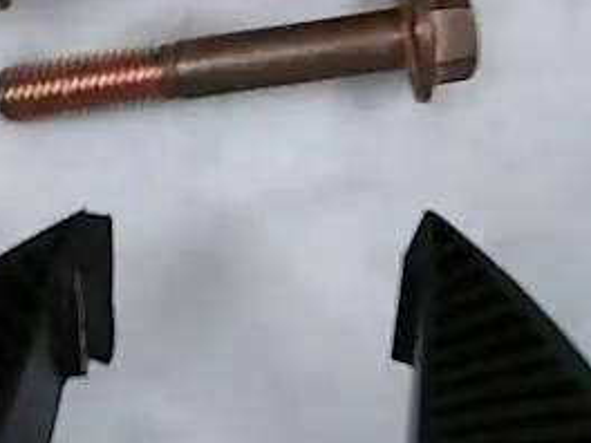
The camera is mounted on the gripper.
Where along the depth axis is the surface at (269,316), counting from the camera in millimetres? Answer in JSON.

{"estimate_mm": 198}

Compare the depth of the surface at (169,435) and the surface at (520,21). Which is farther? Answer in JSON.

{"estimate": "surface at (169,435)"}

How much farther into the scene does the surface at (354,392) lie than the surface at (475,90) in millimetres? Answer in JSON.

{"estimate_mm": 29}

What's the distance to the surface at (542,106) from the camera position in millimetres? Answer in JSON.

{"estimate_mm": 183}

What is the depth value of the surface at (538,14) in millimetres? Answer in JSON.

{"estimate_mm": 175}

